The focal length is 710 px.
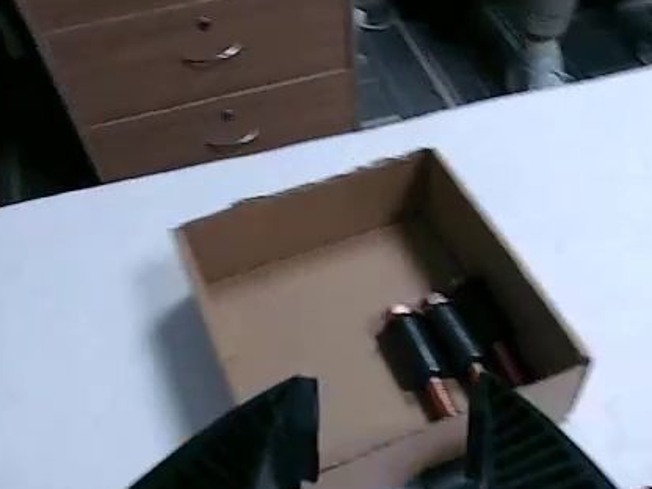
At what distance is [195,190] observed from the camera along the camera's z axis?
1.498 feet

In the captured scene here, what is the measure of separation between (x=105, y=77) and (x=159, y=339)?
34.58 inches

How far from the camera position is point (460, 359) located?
0.349 metres

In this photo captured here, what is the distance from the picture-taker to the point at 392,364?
1.188 ft

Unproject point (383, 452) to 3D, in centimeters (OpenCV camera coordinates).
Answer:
(2.4, 8.7, 29.1)

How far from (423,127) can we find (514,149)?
0.062 meters

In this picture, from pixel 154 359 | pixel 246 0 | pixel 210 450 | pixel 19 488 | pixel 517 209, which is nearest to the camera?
pixel 210 450

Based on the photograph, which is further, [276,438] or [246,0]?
[246,0]

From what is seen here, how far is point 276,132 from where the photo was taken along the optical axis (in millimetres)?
1333

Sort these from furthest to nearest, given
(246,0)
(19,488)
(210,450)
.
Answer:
(246,0), (19,488), (210,450)

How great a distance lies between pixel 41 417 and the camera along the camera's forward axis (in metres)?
0.359

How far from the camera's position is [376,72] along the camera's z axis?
1.589 m

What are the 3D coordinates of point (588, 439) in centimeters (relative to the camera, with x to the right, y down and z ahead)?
(12.6, 9.3, 33.1)

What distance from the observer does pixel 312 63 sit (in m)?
1.247

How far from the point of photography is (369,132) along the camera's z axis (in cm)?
48.0

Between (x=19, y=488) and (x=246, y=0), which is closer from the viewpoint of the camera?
(x=19, y=488)

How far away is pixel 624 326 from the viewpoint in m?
0.369

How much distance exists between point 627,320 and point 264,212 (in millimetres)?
203

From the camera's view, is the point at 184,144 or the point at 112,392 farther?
the point at 184,144

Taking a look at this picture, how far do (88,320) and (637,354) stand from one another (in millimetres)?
295

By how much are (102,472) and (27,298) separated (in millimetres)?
123

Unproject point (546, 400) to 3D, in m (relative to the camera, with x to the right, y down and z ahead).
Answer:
(0.099, 0.070, 0.312)
